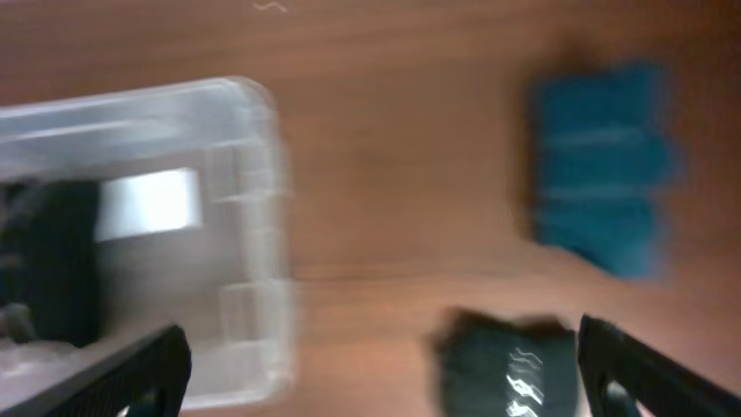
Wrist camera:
Identify whether the container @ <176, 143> is left or right of the gripper in the image.
Options: right | left

left

how much to move the arm left or right and up or down so it lines up with the black garment @ <507, 364>
Options: 5.9 inches to the right, 9.8 inches down | 5.9 inches to the left, 9.8 inches up | 5.9 inches to the left, 9.8 inches down | 5.9 inches to the right, 9.8 inches up

5.9 inches to the right, 9.8 inches down

please estimate depth for the black garment @ <507, 364>
Options: 60.2 inches | 30.8 inches | 15.8 inches | 117.4 inches

15.8 inches

